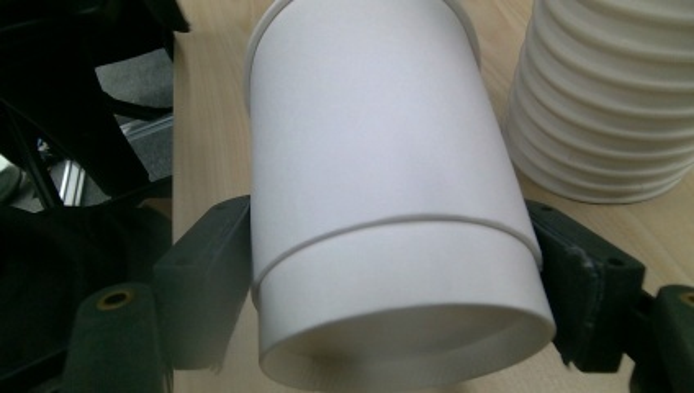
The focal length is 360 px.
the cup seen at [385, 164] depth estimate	5.9 cm
